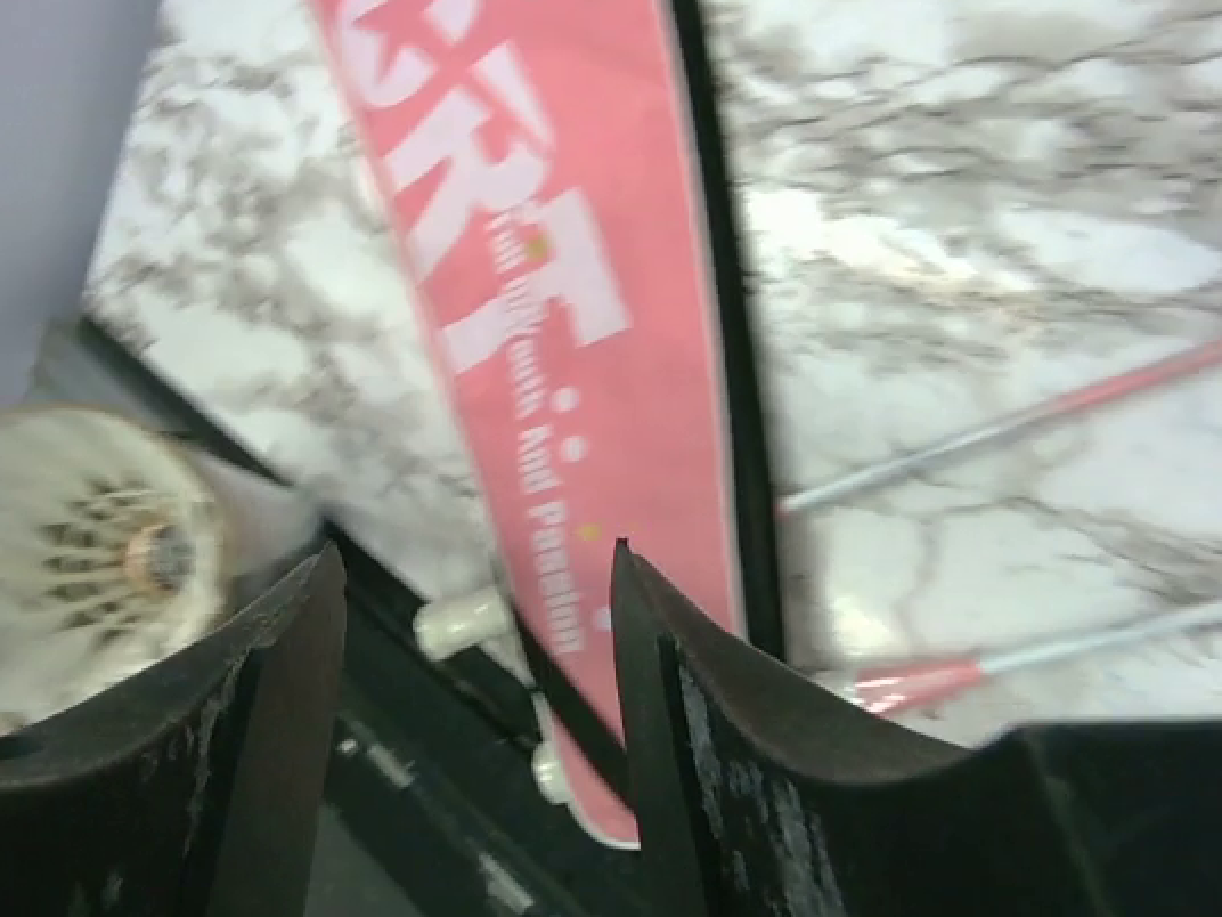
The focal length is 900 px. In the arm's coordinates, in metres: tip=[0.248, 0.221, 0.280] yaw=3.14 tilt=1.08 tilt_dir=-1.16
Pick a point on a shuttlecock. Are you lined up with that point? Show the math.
Shuttlecock: at (42, 553)
Spot straight below the gripper: (893, 532)
Offset right in the picture ~ -0.101 m
Offset up in the picture ~ 0.003 m
Picture right, in the arm's axes = (cos(yaw), sin(yaw)) = (cos(3.14), sin(3.14)) = (-1.000, 0.002)
Picture up, in the arm's axes = (-sin(yaw), cos(yaw)) = (-0.002, -1.000)
Move = offset right * picture right + offset up * picture up = -0.101 * (-1.000, 0.002) + 0.003 * (-0.002, -1.000) = (0.101, -0.003) m
Target = tip + move = (0.248, 0.221) + (0.101, -0.003) = (0.349, 0.218) m
Length of the move = sqrt(0.101**2 + (-0.003)**2) = 0.101 m
Lined up (within 0.02 m)? 0.101 >= 0.02, so no
